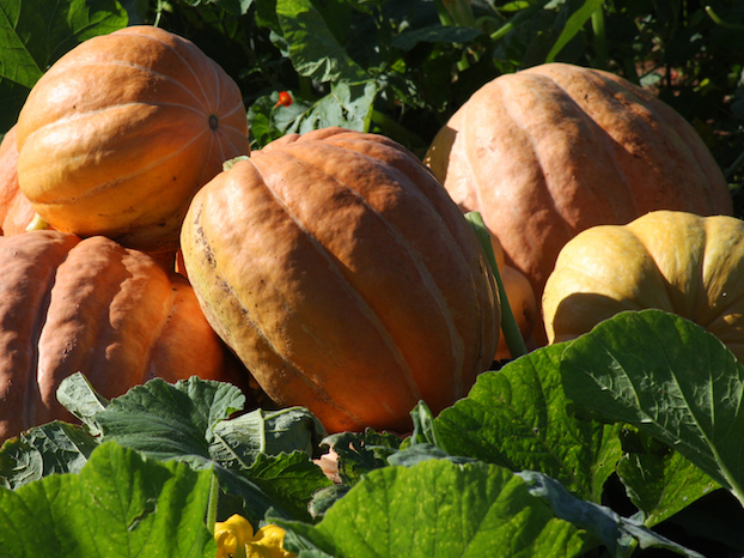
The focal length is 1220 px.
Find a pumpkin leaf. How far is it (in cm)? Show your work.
Location: (531, 426)
Edges: (459, 400), (617, 460)
Size in the image = √((617 - 459)² + (460 - 400)²) = 169 px
Real size ≈ 19.2 cm
Depth = focal length · real size / size in the image = 1220 · 19.2 / 169 = 138.6 cm
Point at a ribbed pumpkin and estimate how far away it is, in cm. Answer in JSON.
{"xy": [31, 343], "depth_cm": 169.2}
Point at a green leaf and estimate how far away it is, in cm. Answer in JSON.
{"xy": [68, 525], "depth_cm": 118.0}
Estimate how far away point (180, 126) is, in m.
1.865
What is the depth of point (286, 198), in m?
1.665
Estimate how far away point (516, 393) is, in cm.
138.8
